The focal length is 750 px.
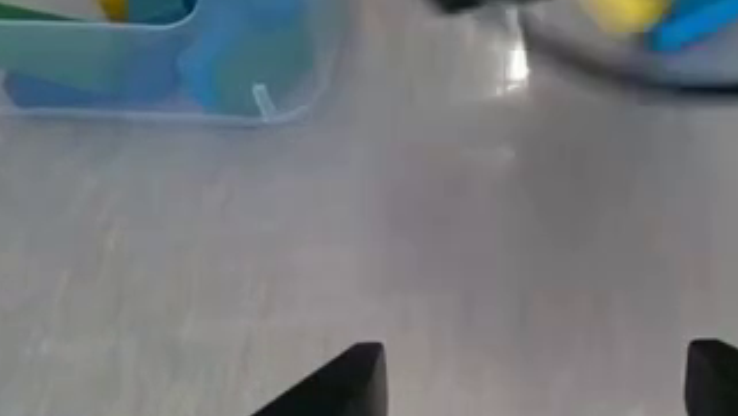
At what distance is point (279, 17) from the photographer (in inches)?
11.72

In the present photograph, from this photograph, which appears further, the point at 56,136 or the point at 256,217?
the point at 56,136

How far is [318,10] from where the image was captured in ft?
1.05

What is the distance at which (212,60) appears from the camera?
0.30m

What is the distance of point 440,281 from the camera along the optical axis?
272mm

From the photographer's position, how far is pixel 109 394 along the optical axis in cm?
26.5

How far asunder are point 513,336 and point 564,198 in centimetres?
6.4

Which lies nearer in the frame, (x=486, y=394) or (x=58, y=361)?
(x=486, y=394)

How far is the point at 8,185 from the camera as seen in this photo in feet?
1.10

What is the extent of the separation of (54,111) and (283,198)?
0.12 metres

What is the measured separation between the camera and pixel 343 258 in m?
0.28

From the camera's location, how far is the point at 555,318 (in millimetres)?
254

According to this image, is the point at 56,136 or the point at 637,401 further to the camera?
the point at 56,136

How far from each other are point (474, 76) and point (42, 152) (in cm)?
19.1

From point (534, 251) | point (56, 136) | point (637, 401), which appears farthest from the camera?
point (56, 136)

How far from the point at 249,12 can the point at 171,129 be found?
0.254 ft

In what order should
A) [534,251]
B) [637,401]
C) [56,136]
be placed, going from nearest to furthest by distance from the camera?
[637,401] < [534,251] < [56,136]

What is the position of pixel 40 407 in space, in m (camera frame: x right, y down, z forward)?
(-0.112, 0.069, 0.266)

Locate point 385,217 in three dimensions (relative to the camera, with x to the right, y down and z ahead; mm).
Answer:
(7, 4, 293)

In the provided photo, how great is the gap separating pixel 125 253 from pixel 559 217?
0.17m

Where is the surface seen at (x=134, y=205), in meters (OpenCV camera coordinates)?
(-0.094, 0.000, 0.317)

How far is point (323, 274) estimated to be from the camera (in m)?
0.28

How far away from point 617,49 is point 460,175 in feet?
0.33
